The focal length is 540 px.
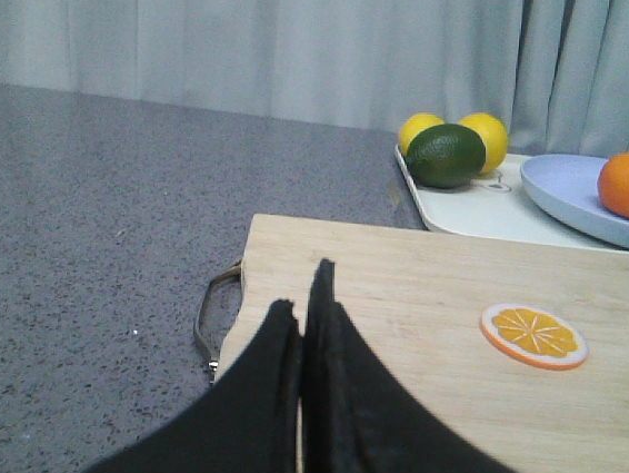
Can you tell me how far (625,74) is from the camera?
74.3cm

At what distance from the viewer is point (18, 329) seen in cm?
28.7

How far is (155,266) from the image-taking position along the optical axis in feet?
1.182

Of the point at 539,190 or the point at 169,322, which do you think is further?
the point at 539,190

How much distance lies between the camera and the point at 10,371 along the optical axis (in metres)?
0.259

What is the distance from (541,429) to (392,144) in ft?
1.675

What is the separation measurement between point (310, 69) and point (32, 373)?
1.855ft

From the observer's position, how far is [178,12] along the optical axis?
26.95 inches

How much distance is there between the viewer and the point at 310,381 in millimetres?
108

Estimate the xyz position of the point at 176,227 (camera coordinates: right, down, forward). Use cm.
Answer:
(-10.6, -0.7, 41.7)

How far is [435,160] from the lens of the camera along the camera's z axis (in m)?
0.537

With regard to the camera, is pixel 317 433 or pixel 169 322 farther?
pixel 169 322

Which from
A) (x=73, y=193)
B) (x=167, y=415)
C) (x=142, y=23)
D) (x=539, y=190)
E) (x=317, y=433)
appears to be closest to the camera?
(x=317, y=433)

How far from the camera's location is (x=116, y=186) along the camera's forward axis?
1.564ft

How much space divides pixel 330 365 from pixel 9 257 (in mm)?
324

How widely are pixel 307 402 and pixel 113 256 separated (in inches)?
11.53

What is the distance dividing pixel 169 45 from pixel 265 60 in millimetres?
125

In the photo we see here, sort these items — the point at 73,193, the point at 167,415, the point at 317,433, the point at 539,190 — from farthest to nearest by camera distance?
1. the point at 539,190
2. the point at 73,193
3. the point at 167,415
4. the point at 317,433

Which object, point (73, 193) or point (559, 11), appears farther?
point (559, 11)

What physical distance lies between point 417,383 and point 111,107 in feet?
1.933

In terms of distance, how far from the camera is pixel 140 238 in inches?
15.48

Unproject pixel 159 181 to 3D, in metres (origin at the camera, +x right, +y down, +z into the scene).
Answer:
(-0.142, -0.050, 0.497)

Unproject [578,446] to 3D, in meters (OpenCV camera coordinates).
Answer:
(0.114, 0.091, 0.242)
